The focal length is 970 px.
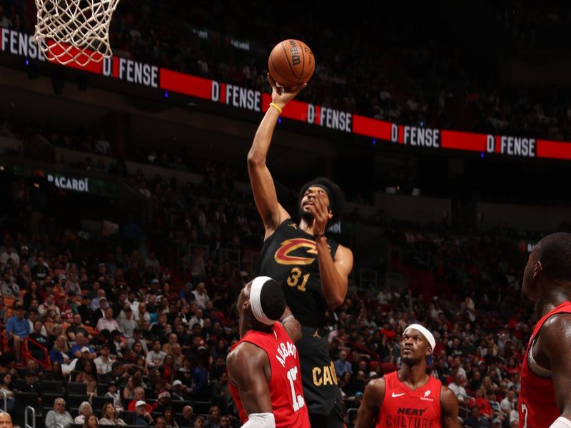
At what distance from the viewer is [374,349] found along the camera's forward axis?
17250 millimetres

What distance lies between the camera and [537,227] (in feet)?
97.7

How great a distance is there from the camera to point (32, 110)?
23375 mm

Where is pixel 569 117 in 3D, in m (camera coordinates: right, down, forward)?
(8.37, -2.84, 28.42)

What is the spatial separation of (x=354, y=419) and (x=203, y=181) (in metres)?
11.1

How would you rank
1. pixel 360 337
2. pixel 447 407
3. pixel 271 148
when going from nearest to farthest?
pixel 447 407, pixel 360 337, pixel 271 148

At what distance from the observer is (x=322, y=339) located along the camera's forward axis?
5.08 metres

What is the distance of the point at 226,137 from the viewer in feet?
86.3

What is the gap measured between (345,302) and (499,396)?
382 centimetres

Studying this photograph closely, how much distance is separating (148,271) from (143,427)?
6.58 metres

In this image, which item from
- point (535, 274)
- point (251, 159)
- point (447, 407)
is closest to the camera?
point (535, 274)

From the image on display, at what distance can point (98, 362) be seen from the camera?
12.9 m

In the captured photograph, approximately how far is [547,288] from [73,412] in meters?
8.92

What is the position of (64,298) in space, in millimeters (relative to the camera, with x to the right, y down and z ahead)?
(-3208, 1228, 14031)

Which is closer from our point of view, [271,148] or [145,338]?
[145,338]

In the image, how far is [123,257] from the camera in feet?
60.3

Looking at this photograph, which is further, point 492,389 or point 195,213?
point 195,213

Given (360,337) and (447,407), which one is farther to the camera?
(360,337)

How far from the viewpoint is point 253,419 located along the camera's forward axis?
13.5ft

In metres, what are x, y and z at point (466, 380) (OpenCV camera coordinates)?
(3.19, 2.94, 17.03)

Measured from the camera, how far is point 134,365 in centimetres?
1309

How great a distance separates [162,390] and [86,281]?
3453 millimetres

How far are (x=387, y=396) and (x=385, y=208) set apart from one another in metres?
21.8
